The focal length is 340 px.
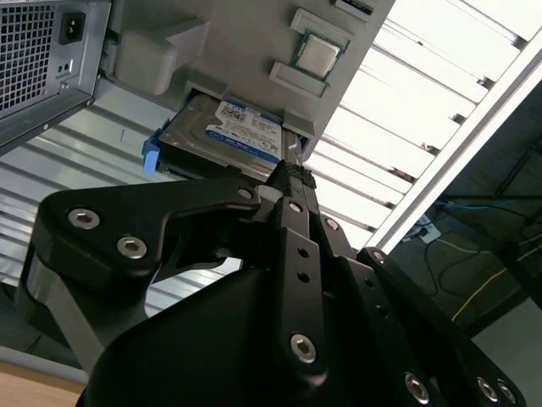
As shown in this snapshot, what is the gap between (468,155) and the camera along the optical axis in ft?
1.200

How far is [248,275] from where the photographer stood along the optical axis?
0.087m

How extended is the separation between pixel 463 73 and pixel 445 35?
0.043m

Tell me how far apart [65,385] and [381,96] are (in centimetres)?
198.9

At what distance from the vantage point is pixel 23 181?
0.409 m

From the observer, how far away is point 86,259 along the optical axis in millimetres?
66

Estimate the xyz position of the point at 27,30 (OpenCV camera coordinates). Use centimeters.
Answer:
(-16.7, -11.8, 22.9)

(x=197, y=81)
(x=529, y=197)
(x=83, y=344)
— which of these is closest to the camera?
(x=83, y=344)

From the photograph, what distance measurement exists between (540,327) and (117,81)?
6.273ft

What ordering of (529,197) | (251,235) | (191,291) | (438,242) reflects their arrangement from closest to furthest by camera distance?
(251,235) → (191,291) → (529,197) → (438,242)

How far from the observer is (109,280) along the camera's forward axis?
67mm

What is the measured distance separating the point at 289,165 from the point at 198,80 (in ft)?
0.625

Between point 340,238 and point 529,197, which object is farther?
point 529,197

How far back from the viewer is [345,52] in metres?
0.307

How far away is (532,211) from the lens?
1.307 m

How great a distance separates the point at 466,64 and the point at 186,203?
1.106ft

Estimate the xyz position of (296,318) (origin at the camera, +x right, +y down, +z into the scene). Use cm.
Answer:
(0.6, 2.4, 7.0)

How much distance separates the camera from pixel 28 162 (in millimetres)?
395

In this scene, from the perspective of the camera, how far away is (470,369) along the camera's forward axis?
0.264ft

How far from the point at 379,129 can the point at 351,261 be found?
0.288 meters

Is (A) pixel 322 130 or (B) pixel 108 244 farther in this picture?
(A) pixel 322 130

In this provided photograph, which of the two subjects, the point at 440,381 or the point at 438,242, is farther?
the point at 438,242

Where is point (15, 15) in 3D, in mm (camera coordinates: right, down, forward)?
(-162, -119, 213)
